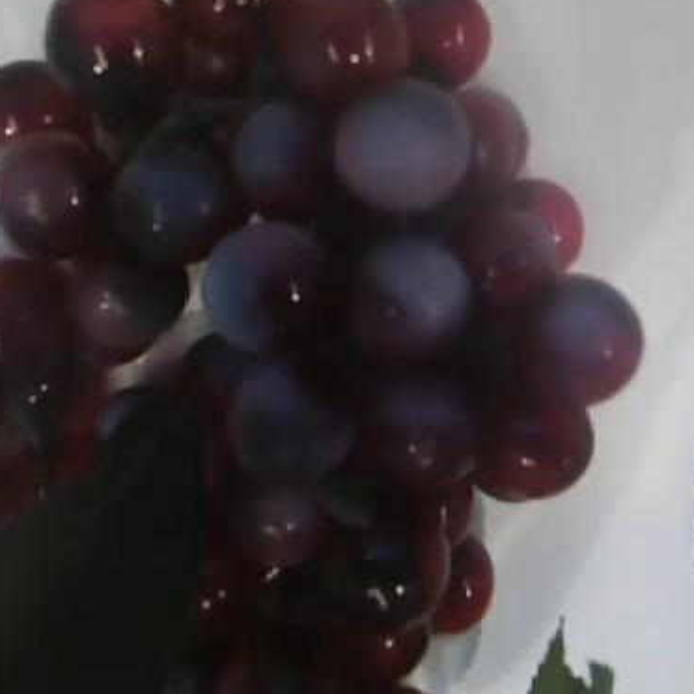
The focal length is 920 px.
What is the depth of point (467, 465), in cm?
13.0
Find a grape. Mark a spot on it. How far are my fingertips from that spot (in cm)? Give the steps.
Where the fingertips would meet: at (453, 457), depth ≈ 12.0 cm
Grape: at (402, 152), depth ≈ 11.9 cm
Forward = object depth − fingertip depth = 11.9 − 12.0 = -0.1 cm
Right of the fingertips ≈ -0.7 cm
Down from the fingertips ≈ -4.0 cm
Total distance = √(forward² + right² + down²) = √((-0.1)² + (-0.7)² + (-4.0)²) = 4.1 cm
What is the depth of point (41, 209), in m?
0.14
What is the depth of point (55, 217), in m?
0.14
